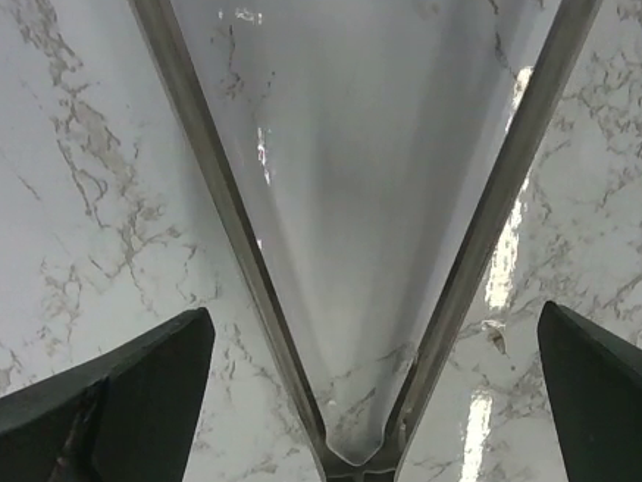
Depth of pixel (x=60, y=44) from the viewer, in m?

0.156

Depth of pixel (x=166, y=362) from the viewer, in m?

0.121

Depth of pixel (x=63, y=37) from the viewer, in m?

0.155

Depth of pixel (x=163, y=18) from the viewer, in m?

0.151

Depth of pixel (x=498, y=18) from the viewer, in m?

0.146

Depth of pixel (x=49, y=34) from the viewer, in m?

0.155

